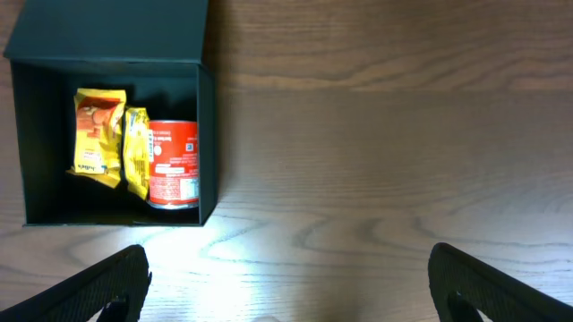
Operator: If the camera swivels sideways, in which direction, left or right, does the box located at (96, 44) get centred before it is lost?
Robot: left
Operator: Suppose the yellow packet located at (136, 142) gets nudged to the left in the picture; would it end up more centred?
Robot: no
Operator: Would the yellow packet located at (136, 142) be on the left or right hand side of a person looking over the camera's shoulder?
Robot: left
